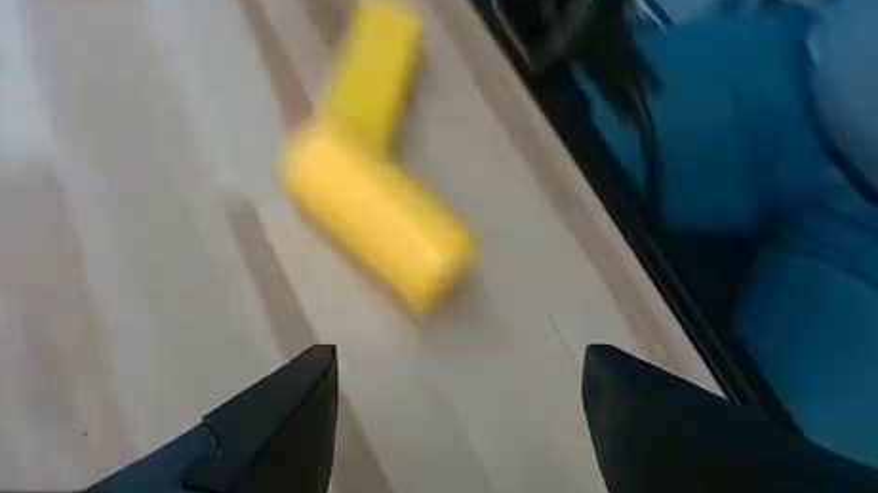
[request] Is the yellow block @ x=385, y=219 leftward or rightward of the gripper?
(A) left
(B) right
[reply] A
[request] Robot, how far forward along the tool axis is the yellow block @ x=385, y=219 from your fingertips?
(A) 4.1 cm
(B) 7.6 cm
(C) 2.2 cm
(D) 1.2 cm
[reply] B
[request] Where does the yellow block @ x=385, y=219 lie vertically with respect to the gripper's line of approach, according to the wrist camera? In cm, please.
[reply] up: 0.7 cm
